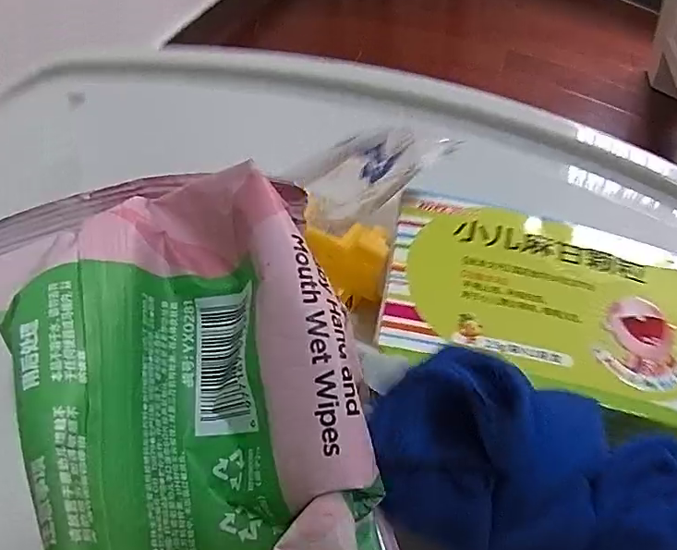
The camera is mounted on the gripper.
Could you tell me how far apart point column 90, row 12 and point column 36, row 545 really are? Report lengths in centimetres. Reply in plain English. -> ~89.1cm
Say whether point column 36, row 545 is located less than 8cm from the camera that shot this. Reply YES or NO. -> NO
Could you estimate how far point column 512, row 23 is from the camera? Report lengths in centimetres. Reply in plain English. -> Somewhere near 133.7cm.
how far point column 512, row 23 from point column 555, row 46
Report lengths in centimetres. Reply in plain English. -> About 13.6cm.
